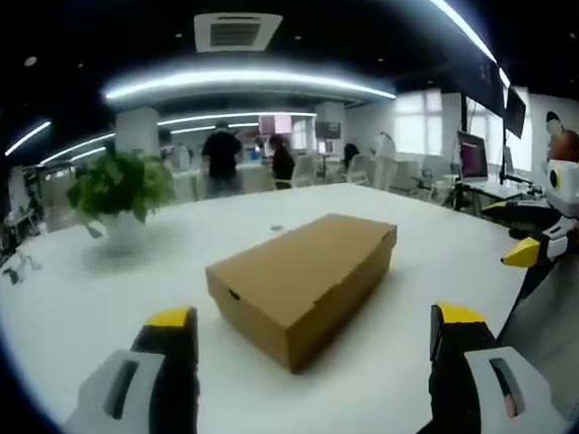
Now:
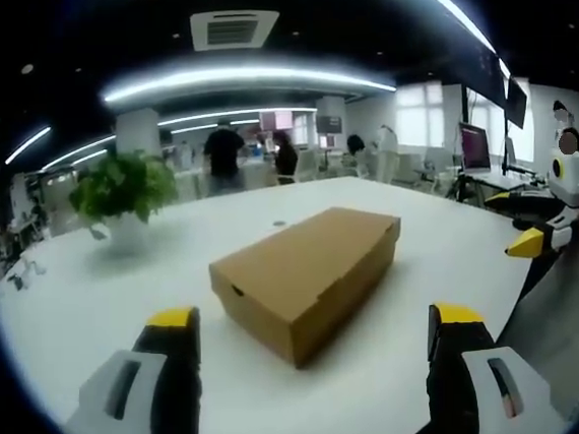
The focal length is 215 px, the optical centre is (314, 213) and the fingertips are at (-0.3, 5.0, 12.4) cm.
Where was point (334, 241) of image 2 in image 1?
[330, 248]
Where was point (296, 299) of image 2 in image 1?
[292, 304]
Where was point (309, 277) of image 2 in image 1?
[305, 283]
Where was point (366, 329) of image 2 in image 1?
[362, 335]
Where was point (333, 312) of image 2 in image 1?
[330, 317]
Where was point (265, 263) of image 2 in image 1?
[261, 269]
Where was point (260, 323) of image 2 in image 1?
[256, 328]
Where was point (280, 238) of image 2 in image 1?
[277, 243]
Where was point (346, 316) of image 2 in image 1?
[343, 322]
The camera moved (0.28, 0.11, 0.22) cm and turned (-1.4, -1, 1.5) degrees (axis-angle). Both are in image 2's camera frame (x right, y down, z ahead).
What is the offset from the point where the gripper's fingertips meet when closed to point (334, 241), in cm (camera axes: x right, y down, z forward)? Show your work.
Same point in image 1: (330, 248)
Lens distortion: small
Without the rotation = (330, 248) rotated by (1.4, 1, -1.5) degrees = (335, 242)
Disparity in x = 335 - 334 = 1 px, too small to triangulate
Depth ≈ 31.0 cm
Right of the camera = (x - centre x) × depth / focal length = (334 - 314) × 31.0 / 215 = 2.9 cm
Down from the camera = (y - centre y) × depth / focal length = (241 - 213) × 31.0 / 215 = 4.0 cm
Offset = (right, down, depth) - fingertips = (2.9, 4.0, 31.0) - (-0.3, 5.0, 12.4) = (3.2, -1.0, 18.6) cm
Would closing now pinch that exact spot? no
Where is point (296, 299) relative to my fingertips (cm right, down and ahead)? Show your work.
Same point in image 1: (292, 304)
Lens distortion: small
Without the rotation = (292, 304) rotated by (1.4, 1, -1.5) degrees = (298, 298)
Disparity in x = 298 - 296 = 2 px, too small to triangulate
Depth ≈ 19.4 cm
Right of the camera ≈ -1.7 cm
Down from the camera ≈ 8.2 cm
Offset = (right, down, depth) - fingertips = (-1.7, 8.2, 19.4) - (-0.3, 5.0, 12.4) = (-1.4, 3.2, 7.0) cm
Would closing now pinch that exact spot? no
